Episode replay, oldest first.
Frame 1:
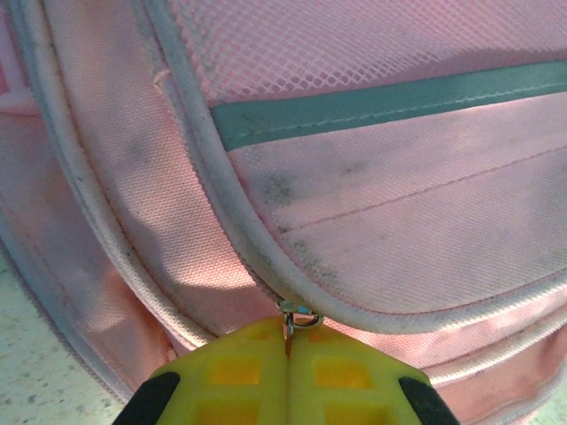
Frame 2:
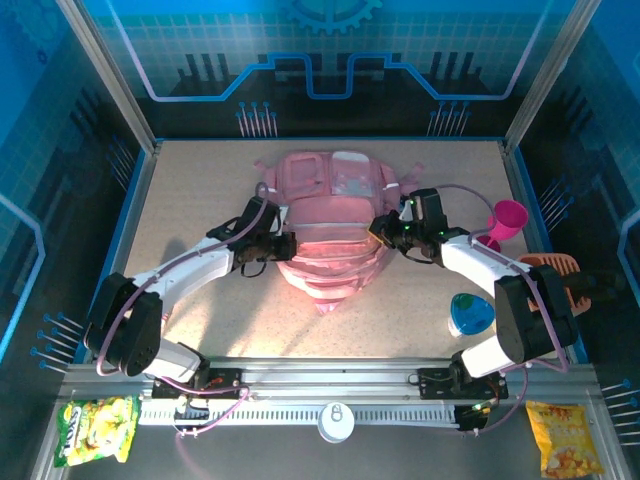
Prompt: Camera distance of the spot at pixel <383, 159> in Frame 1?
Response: 0.080m.

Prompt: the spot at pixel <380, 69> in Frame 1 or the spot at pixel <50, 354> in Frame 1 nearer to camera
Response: The spot at pixel <380, 69> in Frame 1.

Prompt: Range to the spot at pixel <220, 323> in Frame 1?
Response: 0.096m.

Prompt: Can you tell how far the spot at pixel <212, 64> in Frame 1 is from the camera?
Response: 0.071m.

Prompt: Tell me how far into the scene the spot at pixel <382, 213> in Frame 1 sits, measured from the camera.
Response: 0.082m.

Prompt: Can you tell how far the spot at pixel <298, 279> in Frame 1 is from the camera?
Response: 0.075m.

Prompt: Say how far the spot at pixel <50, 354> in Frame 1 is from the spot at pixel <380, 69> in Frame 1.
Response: 0.172m.

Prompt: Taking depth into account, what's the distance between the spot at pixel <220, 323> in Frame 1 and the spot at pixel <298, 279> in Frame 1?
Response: 0.034m.

